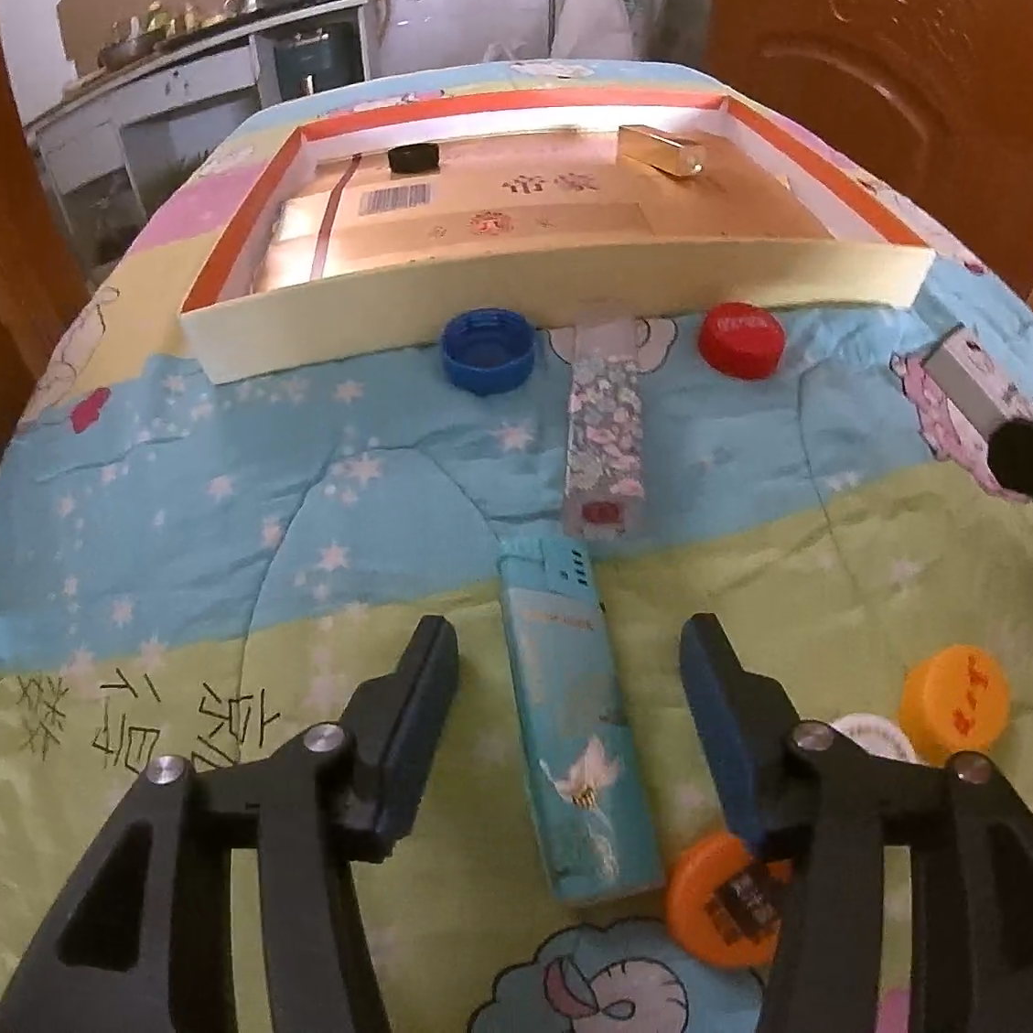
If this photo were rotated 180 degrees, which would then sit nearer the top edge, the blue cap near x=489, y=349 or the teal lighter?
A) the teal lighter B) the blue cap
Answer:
A
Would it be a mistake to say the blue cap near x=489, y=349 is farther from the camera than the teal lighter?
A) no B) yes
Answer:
A
